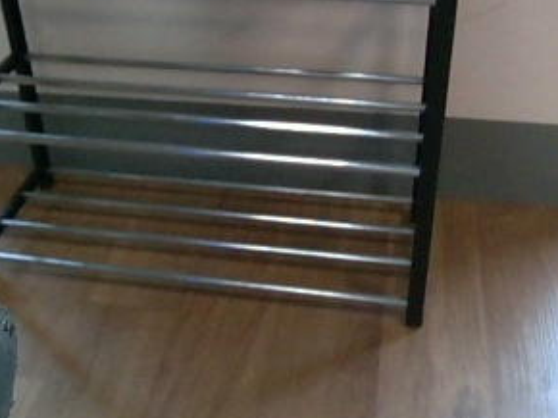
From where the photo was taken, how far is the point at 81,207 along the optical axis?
100.9 centimetres

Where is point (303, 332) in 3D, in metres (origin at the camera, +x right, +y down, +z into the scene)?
(0.026, 0.132, 0.835)

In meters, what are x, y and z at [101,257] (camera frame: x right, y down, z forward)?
(-0.216, 0.057, 0.932)

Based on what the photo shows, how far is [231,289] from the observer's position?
886 millimetres

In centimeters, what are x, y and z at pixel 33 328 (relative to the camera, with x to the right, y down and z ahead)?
(-26.7, 12.9, 83.9)

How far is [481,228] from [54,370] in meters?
0.54

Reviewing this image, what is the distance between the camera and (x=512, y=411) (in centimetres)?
74.7

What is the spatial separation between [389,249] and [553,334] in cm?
21.8

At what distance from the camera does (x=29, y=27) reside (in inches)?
39.18

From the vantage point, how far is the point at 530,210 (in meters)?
1.01

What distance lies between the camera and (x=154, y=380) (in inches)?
30.94

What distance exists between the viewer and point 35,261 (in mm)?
907

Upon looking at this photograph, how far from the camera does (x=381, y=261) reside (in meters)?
0.91

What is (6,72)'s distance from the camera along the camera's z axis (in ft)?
3.24

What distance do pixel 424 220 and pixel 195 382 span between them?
28.1 centimetres
